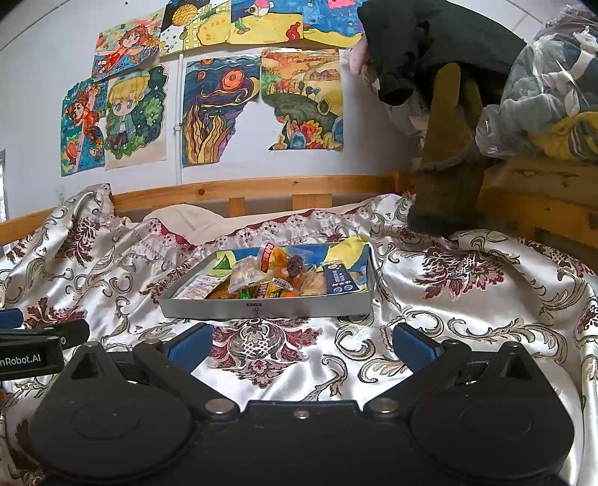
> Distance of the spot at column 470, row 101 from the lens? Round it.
40cm.
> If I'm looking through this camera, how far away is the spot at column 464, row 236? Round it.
41cm.
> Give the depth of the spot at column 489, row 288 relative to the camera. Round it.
32cm.
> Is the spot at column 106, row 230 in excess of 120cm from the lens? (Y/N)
N.
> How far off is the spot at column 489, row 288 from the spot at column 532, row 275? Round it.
7cm.
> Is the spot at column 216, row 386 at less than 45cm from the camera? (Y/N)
Y.
